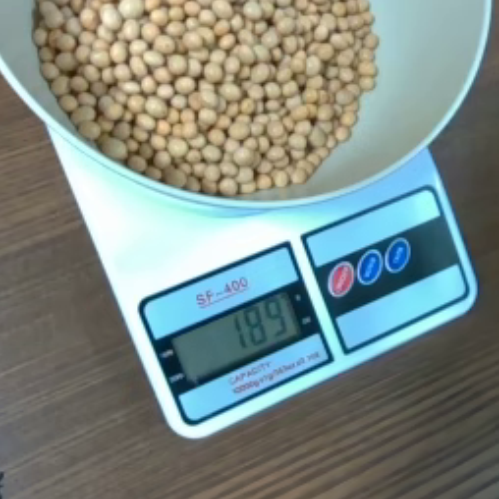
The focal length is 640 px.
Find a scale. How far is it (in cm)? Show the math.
Location: (274, 295)
Opposite edges: (114, 290), (432, 164)
Size in the image = √((432 - 114)² + (290 - 164)²) = 342 px
Actual size ≈ 14.9 cm
Depth = focal length × actual size / size in the image = 640 × 14.9 / 342 = 27.9 cm
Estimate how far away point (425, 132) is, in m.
0.21
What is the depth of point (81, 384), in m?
0.26
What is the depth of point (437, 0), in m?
0.24
